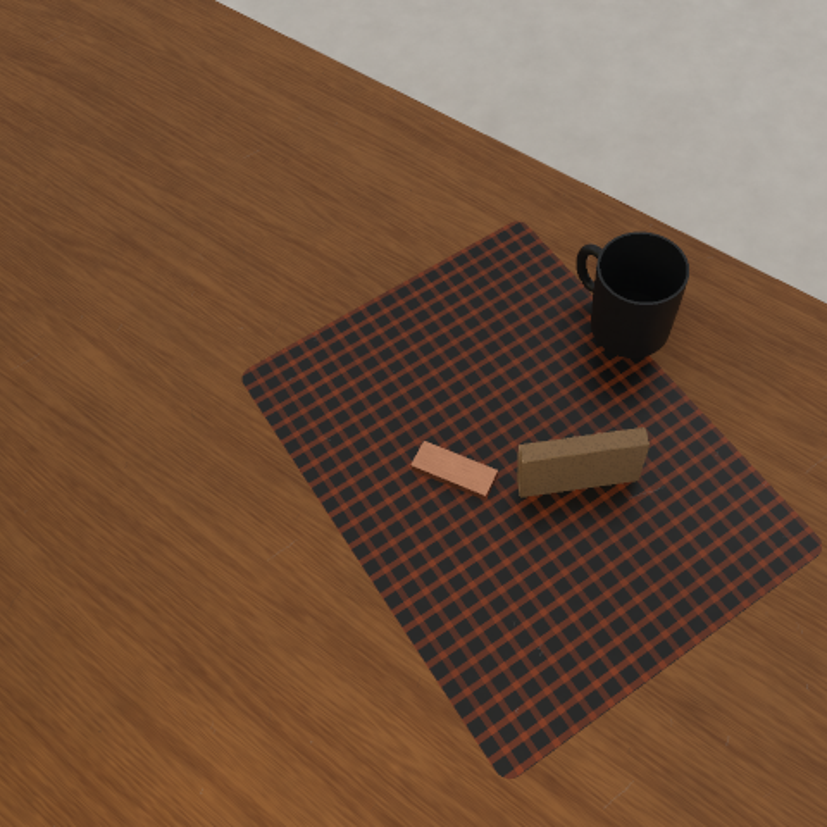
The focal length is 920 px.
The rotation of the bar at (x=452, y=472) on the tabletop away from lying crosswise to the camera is 26 deg.
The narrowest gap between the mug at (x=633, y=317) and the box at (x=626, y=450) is 10.9 cm.
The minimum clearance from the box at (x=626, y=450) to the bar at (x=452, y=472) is 1.8 cm.
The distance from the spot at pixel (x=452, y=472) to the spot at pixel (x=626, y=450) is 15.5 cm.
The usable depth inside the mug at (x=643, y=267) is 8.4 cm.
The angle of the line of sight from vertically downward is 29 deg.
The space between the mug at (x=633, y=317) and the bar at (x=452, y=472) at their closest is 16.7 cm.
